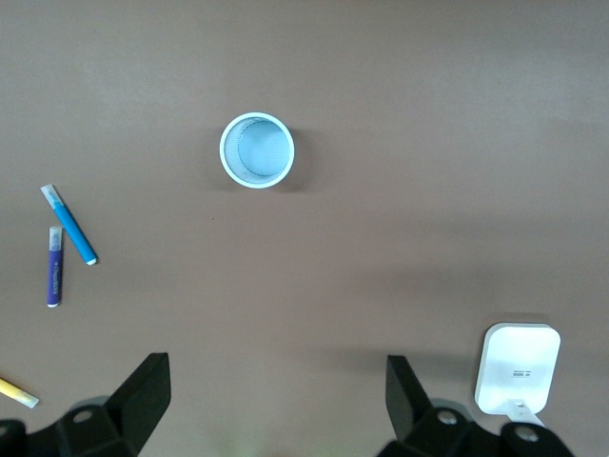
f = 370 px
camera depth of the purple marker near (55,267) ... 568 mm
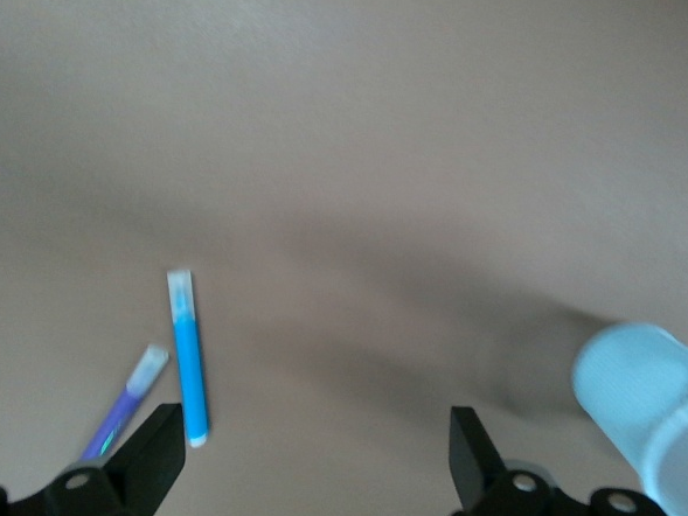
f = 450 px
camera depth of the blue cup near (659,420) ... 239 mm
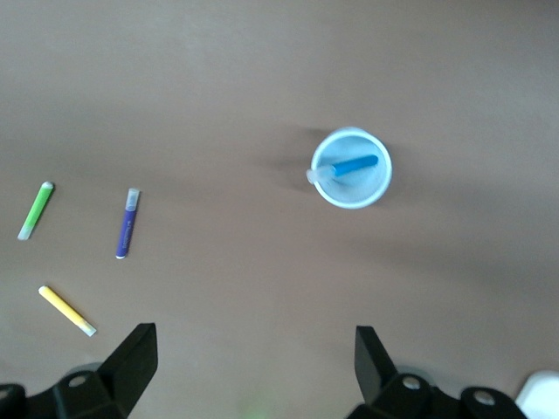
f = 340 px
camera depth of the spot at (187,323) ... 616 mm
